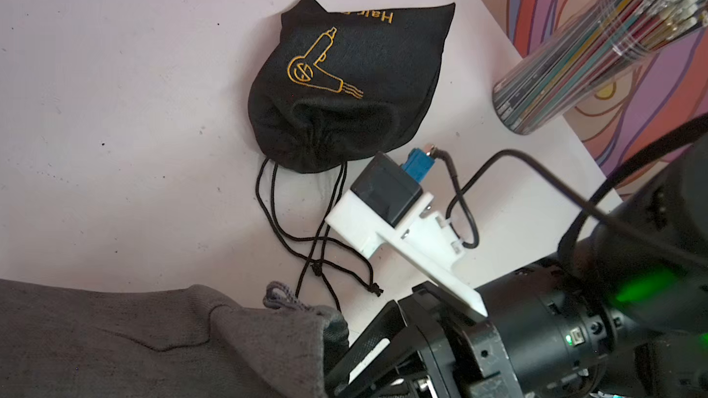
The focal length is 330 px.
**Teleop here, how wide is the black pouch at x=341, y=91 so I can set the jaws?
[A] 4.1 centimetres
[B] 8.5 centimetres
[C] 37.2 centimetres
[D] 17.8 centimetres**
D

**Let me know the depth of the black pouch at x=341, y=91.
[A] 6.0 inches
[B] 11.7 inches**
B

